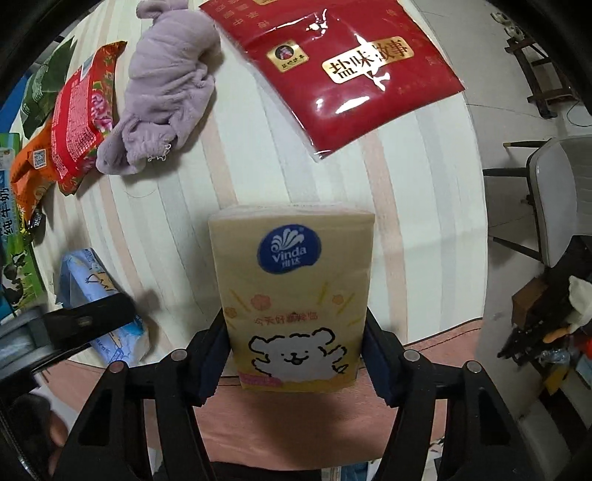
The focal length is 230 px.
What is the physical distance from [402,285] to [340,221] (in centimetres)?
6.4

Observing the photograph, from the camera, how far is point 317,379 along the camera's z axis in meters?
0.094

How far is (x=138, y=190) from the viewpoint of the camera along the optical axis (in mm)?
106

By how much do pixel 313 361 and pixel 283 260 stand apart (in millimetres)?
49

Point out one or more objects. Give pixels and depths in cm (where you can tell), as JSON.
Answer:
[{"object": "grey-backed chair", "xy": [555, 192]}, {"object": "pale tiled floor", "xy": [518, 122]}, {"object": "striped counter", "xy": [426, 207], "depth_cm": 9.9}, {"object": "yellow tissue pack", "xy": [292, 281], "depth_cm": 7.8}]

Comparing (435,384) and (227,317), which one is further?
(227,317)

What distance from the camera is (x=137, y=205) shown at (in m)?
0.108

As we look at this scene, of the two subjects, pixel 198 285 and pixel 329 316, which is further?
pixel 198 285

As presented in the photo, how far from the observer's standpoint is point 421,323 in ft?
0.385

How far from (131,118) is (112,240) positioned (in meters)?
0.080

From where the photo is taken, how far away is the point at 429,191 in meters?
0.097

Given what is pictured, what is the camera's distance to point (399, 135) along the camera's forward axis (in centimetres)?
9.1

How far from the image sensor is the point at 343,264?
0.251 feet

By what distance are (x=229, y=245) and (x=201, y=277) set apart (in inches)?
2.13

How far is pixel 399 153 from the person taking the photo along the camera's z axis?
0.094 meters

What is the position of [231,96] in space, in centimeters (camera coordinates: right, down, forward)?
(-3.2, -7.8, 9.1)

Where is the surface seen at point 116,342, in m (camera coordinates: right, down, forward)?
(-0.141, 0.072, 0.126)
